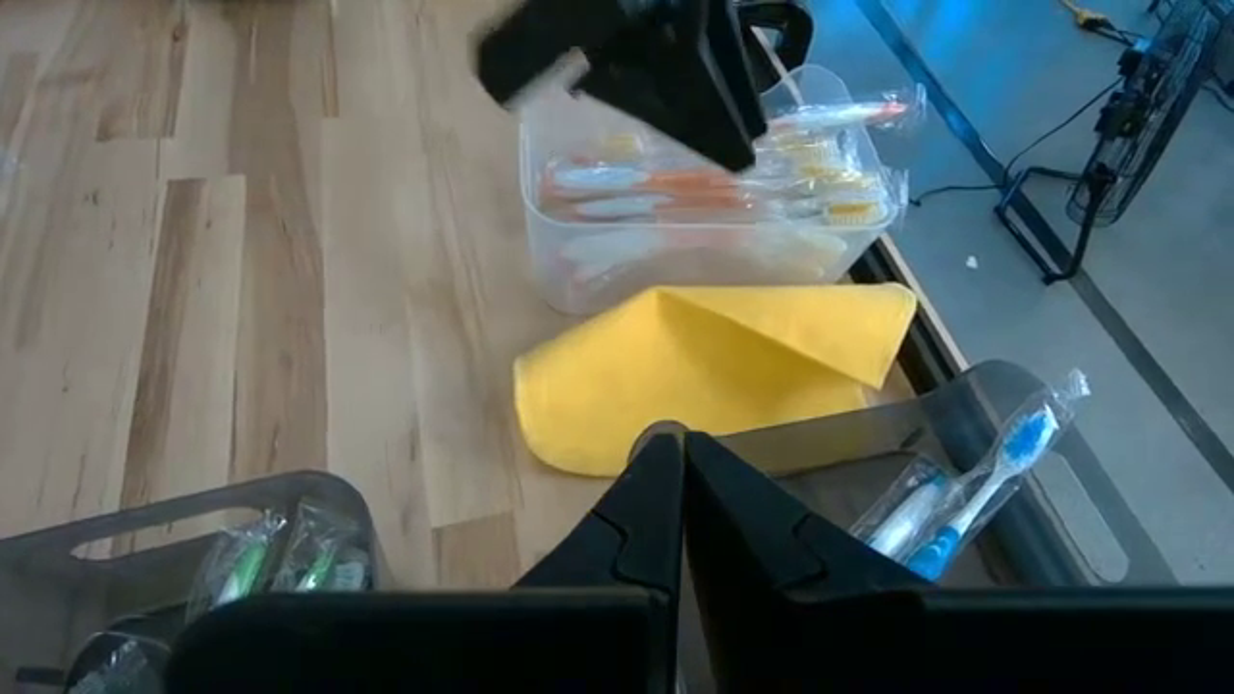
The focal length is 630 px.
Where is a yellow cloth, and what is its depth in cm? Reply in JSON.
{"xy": [729, 359], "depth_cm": 34.5}
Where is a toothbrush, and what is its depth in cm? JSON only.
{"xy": [1026, 442], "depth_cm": 25.8}
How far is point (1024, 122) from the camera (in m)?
2.140
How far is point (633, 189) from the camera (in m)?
0.374
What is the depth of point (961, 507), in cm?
26.6
